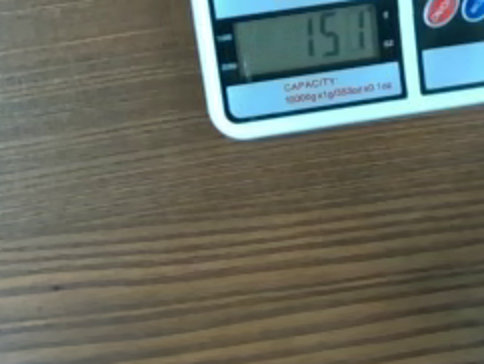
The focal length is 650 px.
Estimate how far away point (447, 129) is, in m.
0.261
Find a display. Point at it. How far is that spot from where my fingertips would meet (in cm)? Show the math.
Where the fingertips would meet: pixel (253, 349), depth ≈ 9.5 cm
Display: pixel (305, 41), depth ≈ 23.6 cm
Forward = object depth - fingertip depth = 23.6 - 9.5 = 14.1 cm
Right of the fingertips ≈ 1.7 cm
Down from the fingertips ≈ -6.2 cm
Total distance = √(forward² + right² + down²) = √(14.1² + 1.7² + (-6.2)²) = 15.5 cm
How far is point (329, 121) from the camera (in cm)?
24.2
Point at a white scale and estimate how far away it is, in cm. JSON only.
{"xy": [407, 5], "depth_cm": 23.7}
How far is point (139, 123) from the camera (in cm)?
25.4
